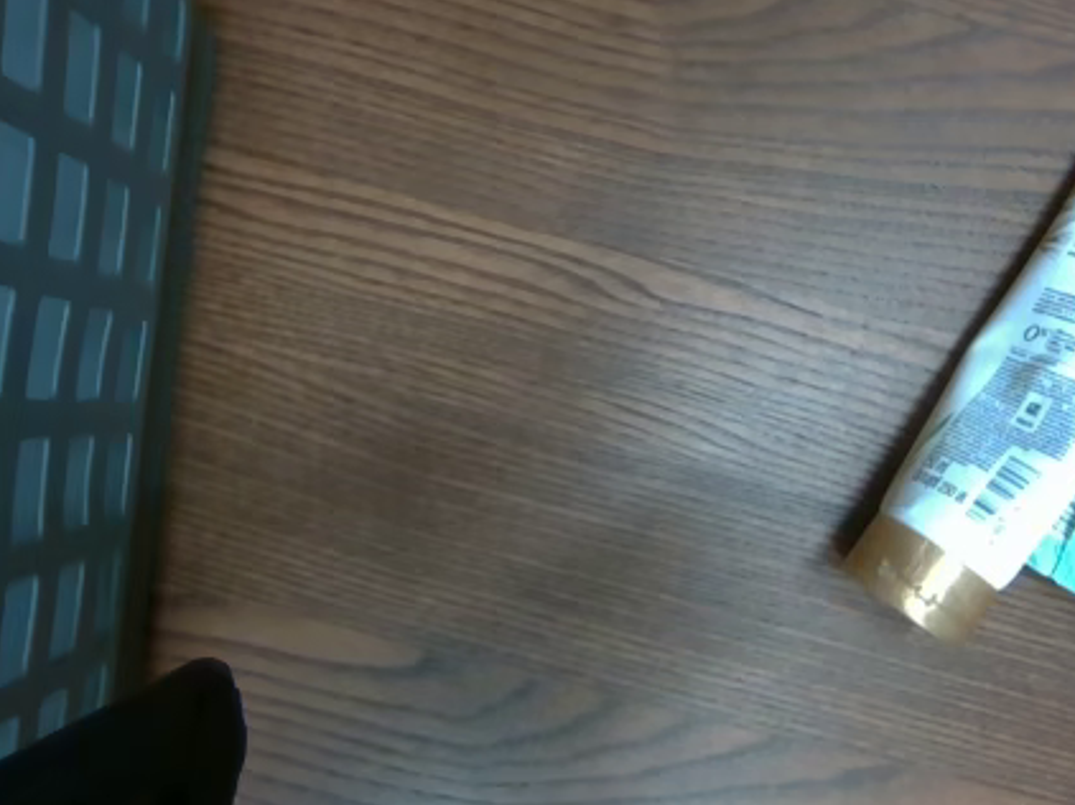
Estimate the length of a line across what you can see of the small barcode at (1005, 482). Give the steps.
Real span ≈ 2.6 cm
Opposite edges: (971, 517), (1025, 463)
Span in pixels = √((1025 − 971)² + (517 − 463)²) = 76 px
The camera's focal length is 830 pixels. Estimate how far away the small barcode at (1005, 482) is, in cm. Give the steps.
Depth = focal length × real span / span in pixels = 830 × 2.6 / 76 = 28.4 cm
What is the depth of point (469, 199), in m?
0.31
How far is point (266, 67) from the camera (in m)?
0.31
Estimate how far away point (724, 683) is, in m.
0.31
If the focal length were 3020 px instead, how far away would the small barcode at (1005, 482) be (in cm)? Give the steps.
Depth = focal length × real span / span in pixels = 3020 × 2.6 / 76 = 103.3 cm
